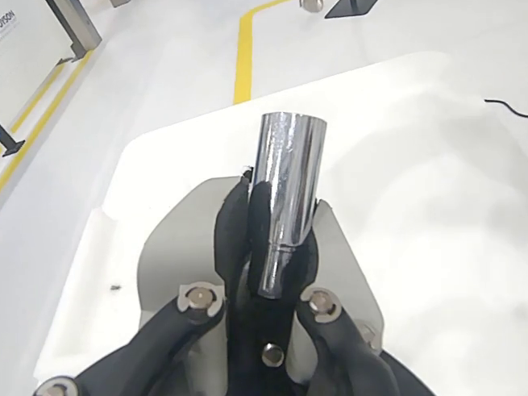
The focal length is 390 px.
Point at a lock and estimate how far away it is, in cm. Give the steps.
Location: (286, 198)
Edge pixels: (269, 298), (294, 113)
Size in pixels = √((294 - 269)² + (298 - 113)²) = 187 px
Real size ≈ 5.2 cm
Depth = focal length · real size / size in pixels = 390 · 5.2 / 187 = 10.8 cm
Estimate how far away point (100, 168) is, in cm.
206.5
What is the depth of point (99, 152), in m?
2.208
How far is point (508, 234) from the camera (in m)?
0.373
